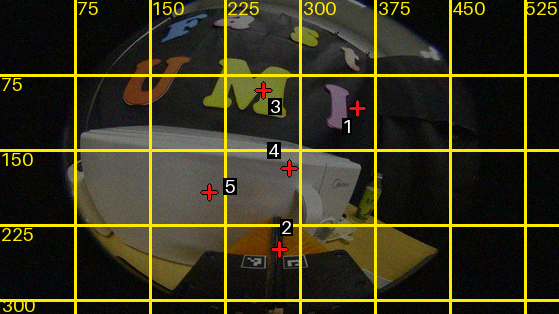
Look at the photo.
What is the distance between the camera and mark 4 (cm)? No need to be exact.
14 centimetres
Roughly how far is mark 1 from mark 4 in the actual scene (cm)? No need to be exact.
88 centimetres
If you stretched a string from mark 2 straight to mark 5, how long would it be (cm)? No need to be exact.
8 centimetres
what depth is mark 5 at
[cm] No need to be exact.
11 centimetres
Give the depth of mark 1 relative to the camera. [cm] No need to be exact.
74 centimetres
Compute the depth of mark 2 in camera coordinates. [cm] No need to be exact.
8 centimetres
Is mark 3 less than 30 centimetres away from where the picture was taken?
no
